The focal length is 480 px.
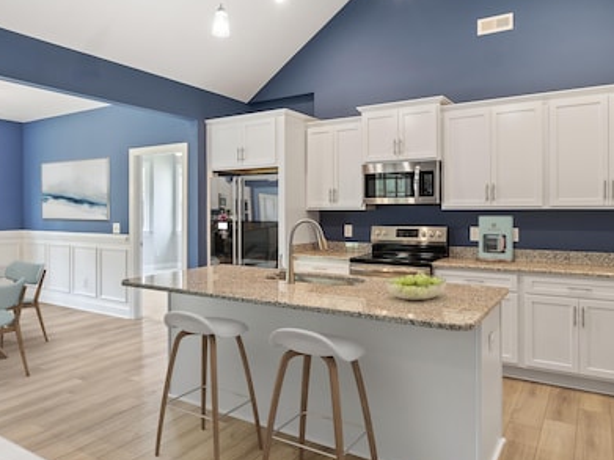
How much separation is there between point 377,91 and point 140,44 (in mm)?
2436

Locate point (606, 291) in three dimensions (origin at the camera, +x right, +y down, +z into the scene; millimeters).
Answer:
(2137, 433, 3724)

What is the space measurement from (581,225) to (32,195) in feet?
23.3

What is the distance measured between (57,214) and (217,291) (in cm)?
520

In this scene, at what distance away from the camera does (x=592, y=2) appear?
13.7 feet

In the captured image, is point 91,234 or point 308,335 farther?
point 91,234

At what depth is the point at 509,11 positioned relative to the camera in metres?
4.47

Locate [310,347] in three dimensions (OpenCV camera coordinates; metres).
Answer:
(0.00, 0.54, 2.25)

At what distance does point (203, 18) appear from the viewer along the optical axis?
166 inches

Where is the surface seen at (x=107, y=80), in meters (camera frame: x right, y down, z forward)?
(-1.84, -1.37, 4.17)

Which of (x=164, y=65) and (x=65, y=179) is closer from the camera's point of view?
(x=164, y=65)

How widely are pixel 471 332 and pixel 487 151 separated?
2.39 m

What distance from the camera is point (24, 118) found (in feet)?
22.2

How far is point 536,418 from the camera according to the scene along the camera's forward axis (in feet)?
11.1

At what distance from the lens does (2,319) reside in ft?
13.0

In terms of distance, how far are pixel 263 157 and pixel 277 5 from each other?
1.49m

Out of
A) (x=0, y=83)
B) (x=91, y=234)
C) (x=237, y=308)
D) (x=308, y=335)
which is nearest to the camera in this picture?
(x=308, y=335)

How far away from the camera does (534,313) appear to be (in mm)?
3948

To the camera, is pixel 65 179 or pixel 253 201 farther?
pixel 65 179

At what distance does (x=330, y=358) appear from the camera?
2.30 metres

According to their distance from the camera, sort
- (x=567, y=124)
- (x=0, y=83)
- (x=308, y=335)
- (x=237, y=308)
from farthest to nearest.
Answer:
(x=0, y=83) > (x=567, y=124) > (x=237, y=308) > (x=308, y=335)

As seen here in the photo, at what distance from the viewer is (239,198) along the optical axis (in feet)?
17.0

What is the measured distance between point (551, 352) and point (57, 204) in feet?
20.8
